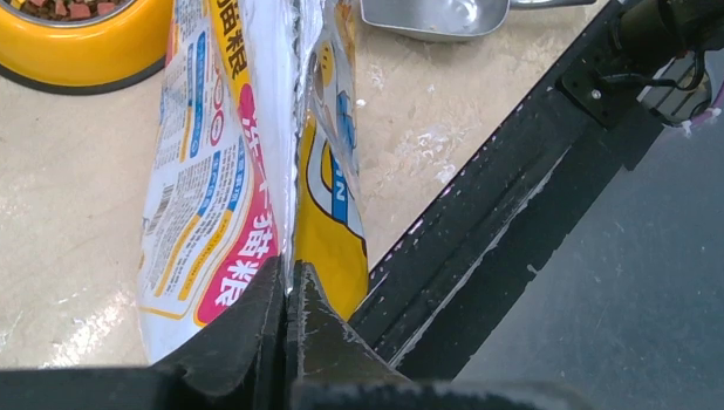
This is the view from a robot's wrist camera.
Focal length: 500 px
The spot at (x=545, y=340) appears at a camera distance of 459 millimeters.
From the spot at (x=363, y=188) to the spot at (x=21, y=311) it is 288 millimeters.
Along the camera's viewing axis, the spot at (x=402, y=226) is 448 millimeters out.
In the real scene, the spot at (x=129, y=170) and the spot at (x=640, y=292) are separated by 469 millimeters, point to point.
